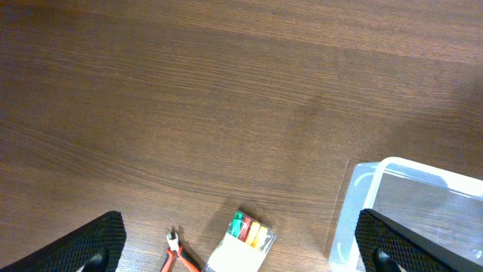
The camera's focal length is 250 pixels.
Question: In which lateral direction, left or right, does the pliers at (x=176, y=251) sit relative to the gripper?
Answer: left

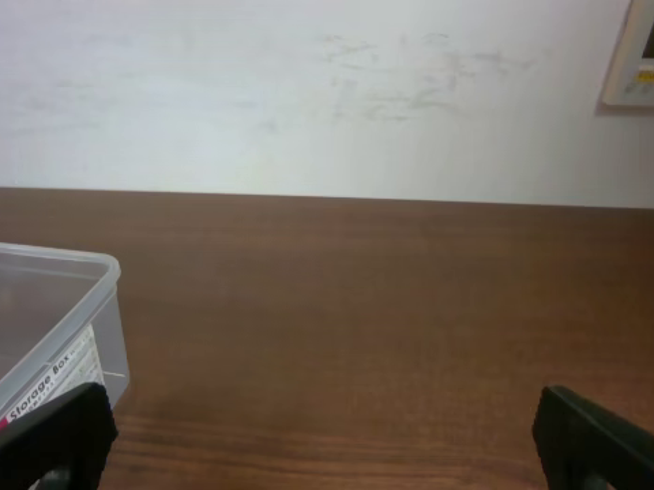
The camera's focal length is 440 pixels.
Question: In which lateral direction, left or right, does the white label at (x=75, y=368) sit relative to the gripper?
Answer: left

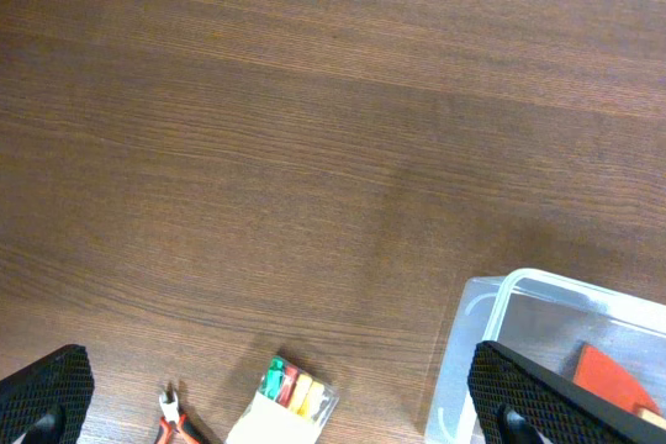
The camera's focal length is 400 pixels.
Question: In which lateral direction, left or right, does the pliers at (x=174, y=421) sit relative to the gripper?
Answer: left

